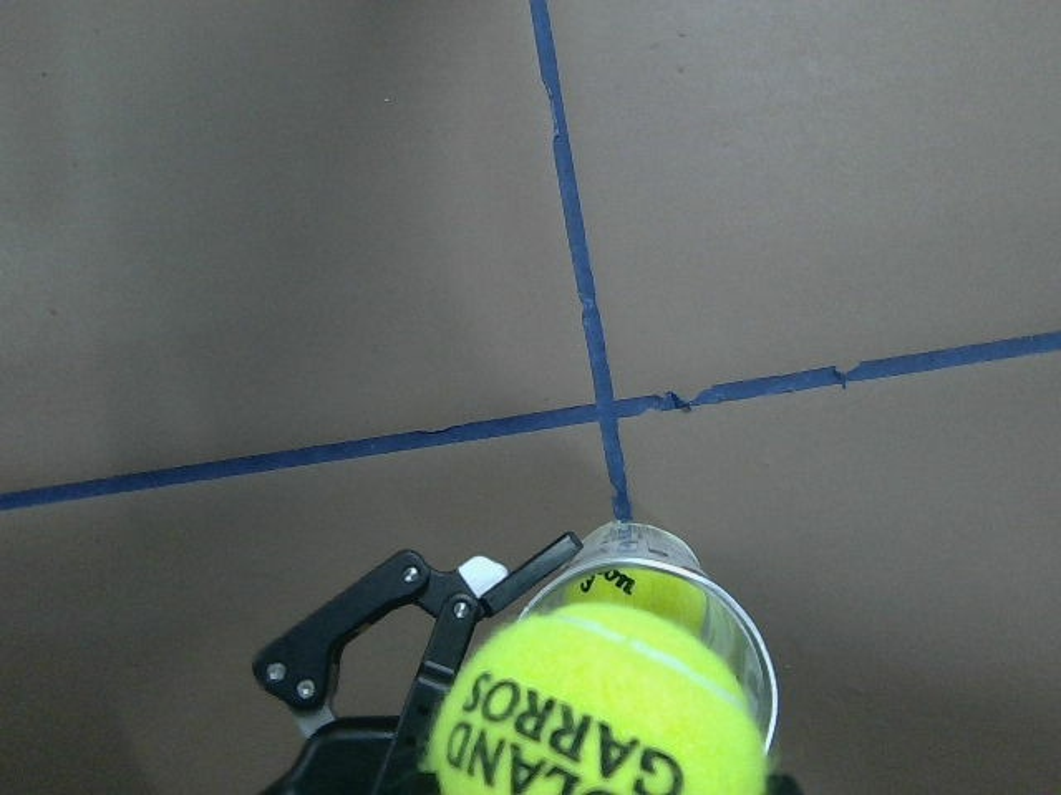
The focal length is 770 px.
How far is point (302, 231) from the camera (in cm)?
45.1
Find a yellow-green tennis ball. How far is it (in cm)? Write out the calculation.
Location: (587, 699)
Opposite edges: (445, 698), (743, 698)
Size in pixels = 743 - 445 = 298 px
Physical size ≈ 6.1 cm
Distance from the camera = focal length * physical size / size in pixels = 770 * 6.1 / 298 = 15.8 cm
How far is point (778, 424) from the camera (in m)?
0.414
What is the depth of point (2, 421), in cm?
46.1
